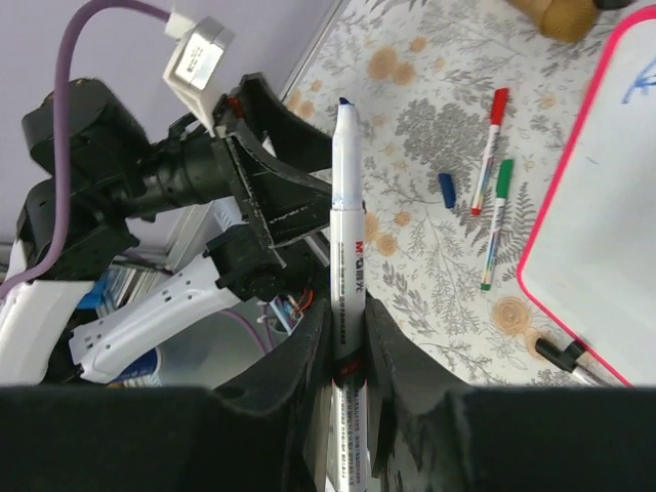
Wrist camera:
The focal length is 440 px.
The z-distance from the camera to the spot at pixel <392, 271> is 0.554 metres.
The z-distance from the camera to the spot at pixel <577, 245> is 0.332 metres.
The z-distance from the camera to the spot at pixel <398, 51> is 0.576 metres.
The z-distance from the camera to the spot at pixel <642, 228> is 0.275 metres.
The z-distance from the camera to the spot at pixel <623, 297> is 0.319 metres.
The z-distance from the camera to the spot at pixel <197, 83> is 0.299 metres.
